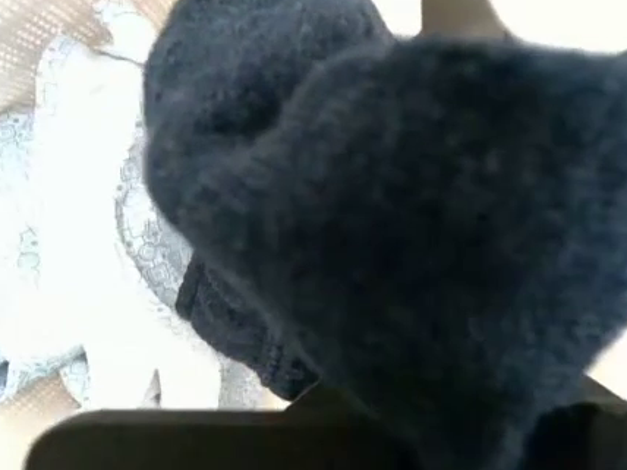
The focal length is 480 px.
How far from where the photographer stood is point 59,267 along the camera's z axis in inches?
7.92

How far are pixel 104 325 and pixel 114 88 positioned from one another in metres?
0.10

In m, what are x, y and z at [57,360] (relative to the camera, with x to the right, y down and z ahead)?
(-0.116, 0.058, 0.234)

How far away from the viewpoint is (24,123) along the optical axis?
215 mm

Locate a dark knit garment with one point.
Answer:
[459,217]

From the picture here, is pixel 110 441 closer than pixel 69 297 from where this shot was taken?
Yes

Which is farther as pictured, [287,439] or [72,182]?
[72,182]

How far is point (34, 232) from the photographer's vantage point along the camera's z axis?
202 millimetres

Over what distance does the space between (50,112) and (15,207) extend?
0.04 metres

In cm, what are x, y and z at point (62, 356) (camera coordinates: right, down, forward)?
(-11.4, 5.6, 23.3)

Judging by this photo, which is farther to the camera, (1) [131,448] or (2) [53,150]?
(2) [53,150]

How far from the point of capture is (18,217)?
0.20m

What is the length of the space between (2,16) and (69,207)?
70 mm

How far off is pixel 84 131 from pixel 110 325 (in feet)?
0.26

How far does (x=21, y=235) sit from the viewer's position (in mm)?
204

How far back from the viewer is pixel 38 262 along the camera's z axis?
8.05 inches

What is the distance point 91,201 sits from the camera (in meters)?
0.19

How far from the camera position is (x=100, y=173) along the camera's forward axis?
194mm

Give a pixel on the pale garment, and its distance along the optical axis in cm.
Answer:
[34,259], 20.5 cm
